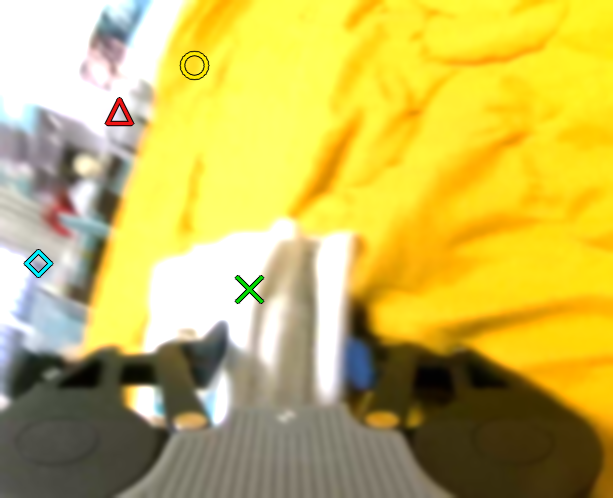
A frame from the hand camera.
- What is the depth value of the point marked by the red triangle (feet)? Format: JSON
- {"estimate_ft": 5.5}
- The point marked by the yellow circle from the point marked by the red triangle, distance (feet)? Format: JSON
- {"estimate_ft": 2.9}
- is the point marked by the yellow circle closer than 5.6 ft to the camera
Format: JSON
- {"estimate": true}
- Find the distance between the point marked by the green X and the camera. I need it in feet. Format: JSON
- {"estimate_ft": 0.4}
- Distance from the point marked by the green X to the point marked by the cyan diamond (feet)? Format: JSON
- {"estimate_ft": 11.1}
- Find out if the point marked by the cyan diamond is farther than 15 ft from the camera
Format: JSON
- {"estimate": false}
